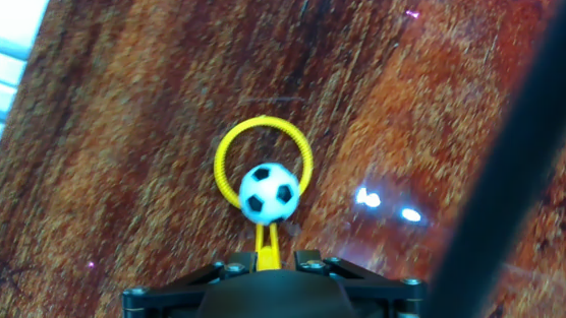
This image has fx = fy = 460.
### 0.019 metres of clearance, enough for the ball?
No.

